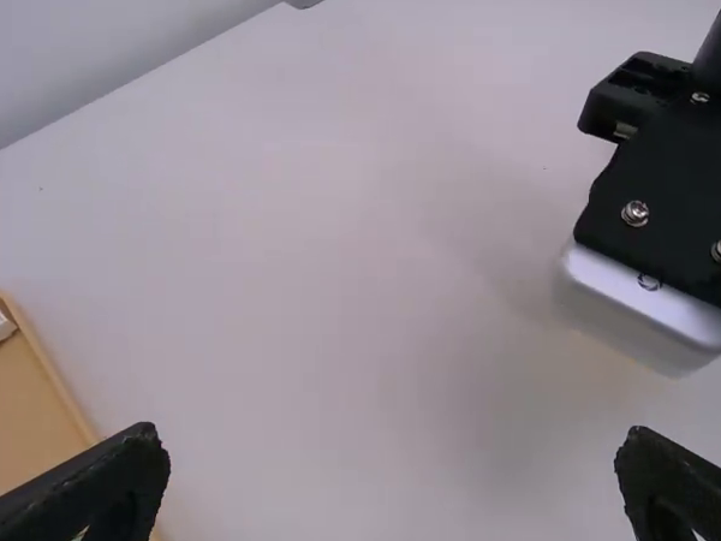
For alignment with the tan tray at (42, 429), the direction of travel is left.
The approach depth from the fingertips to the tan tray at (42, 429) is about 11 centimetres.
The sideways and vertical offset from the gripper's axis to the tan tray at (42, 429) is 18 centimetres to the left and 10 centimetres down.
